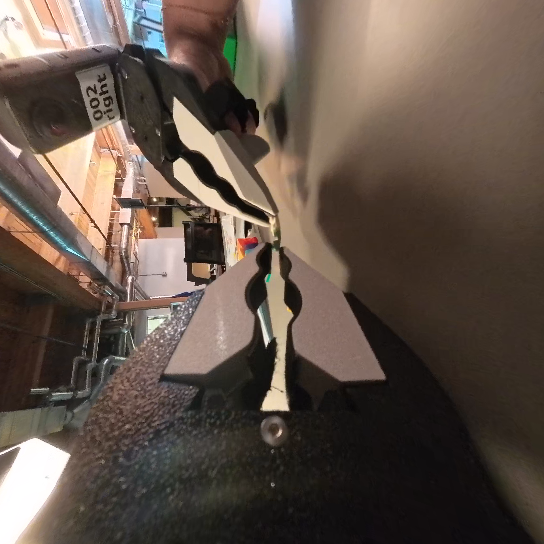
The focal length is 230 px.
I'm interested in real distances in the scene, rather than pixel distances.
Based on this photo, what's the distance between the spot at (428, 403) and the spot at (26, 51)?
approximately 6.06 meters
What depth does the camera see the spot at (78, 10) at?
approximately 3.80 meters
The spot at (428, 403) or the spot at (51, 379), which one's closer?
the spot at (428, 403)
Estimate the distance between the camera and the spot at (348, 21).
approximately 0.10 meters
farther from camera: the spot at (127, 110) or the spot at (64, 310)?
the spot at (64, 310)
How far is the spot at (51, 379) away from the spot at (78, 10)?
approximately 6.08 meters
